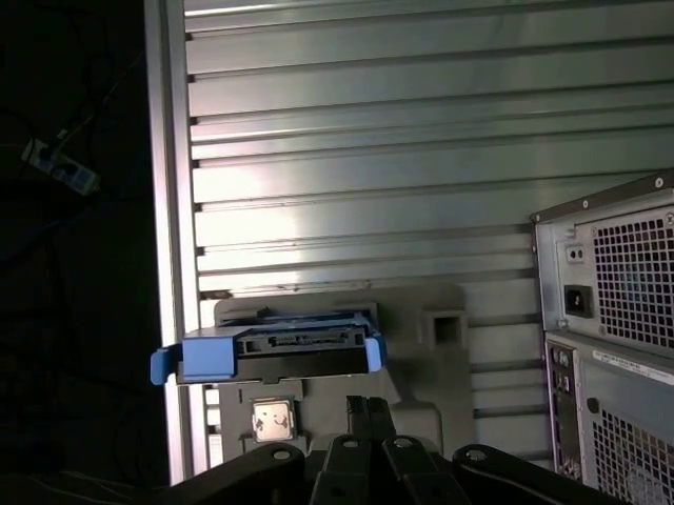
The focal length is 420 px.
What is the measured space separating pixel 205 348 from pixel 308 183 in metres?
0.203

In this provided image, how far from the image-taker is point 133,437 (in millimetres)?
1206

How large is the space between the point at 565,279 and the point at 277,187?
0.845 feet

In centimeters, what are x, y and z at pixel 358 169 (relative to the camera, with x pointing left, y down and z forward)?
(-2.0, -7.9, 37.5)

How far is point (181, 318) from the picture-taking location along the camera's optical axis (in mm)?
378

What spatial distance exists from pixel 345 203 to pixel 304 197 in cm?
3.7

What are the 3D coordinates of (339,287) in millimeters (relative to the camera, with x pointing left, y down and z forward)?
(-2, 27, 372)

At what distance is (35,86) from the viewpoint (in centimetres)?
123.6

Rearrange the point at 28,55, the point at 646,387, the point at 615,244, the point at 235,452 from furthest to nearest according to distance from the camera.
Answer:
the point at 28,55
the point at 235,452
the point at 615,244
the point at 646,387

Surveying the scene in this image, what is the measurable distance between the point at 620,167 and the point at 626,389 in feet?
0.699

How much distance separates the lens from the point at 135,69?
4.073 ft

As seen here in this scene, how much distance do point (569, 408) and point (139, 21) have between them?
4.836 feet

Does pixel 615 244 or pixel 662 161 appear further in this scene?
pixel 662 161

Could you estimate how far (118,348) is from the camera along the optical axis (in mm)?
1209

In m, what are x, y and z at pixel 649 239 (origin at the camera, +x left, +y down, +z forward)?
(-0.184, -0.011, 0.242)

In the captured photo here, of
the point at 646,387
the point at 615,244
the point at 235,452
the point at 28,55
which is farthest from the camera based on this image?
the point at 28,55

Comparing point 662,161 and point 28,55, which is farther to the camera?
point 28,55

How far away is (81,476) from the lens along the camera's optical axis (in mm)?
1211

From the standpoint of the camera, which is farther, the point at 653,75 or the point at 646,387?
the point at 653,75

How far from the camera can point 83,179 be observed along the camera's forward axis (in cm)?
121.9

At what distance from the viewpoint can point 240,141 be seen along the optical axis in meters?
0.379

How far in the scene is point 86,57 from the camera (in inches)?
48.92

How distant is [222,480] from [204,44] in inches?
15.46
